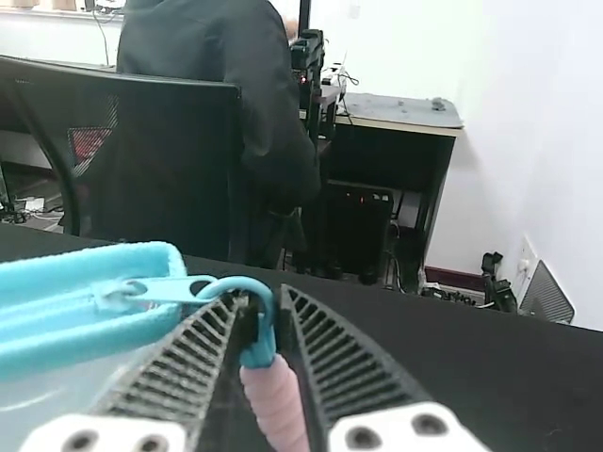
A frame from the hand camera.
Q1. How much distance separates the camera from the light blue fuzzy fabric pouch at pixel (65, 306), in millimetres? No need to be exact. Tell me briefly.
A1. 122 mm from the camera.

Q2. What is the distance between the dark desk at pixel (415, 334) and the light blue fuzzy fabric pouch at pixel (65, 306), measured point to point, in millimetres? No need to be exact. Tell me briefly.
A2. Roughly 308 mm.

Q3. Where along the depth axis is the white wall at pixel (537, 141), counting from the camera, in millimetres? No need to be exact. Tell me briefly.
A3. About 1305 mm from the camera.

Q4. In this picture, how far from the camera is the metal zipper slider at pixel (122, 296), in millimetres? No need to be exact. Tell me briefly.
A4. Looks like 126 mm.

Q5. how far is it the white wall at pixel (537, 141) to point (421, 280)
Report lengths in millimetres. No need to be exact. Answer in a sentence.
A5. That's roughly 615 mm.

